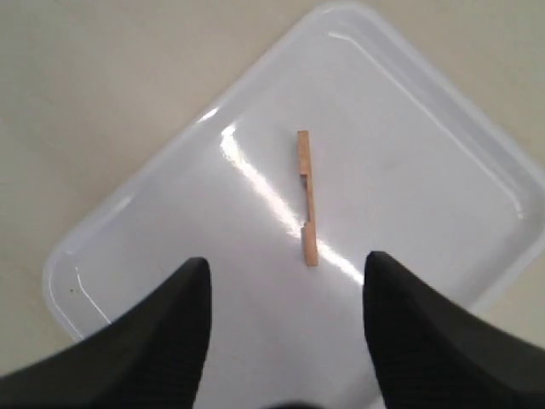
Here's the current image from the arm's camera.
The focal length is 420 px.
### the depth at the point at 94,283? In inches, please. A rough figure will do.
Around 10 inches

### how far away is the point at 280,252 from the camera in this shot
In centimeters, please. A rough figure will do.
Around 26 centimeters

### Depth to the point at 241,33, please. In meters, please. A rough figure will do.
Around 0.28 meters

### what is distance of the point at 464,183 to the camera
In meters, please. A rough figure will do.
Around 0.26 meters

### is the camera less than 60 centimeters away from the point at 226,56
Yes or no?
Yes

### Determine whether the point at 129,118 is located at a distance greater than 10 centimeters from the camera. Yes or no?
Yes

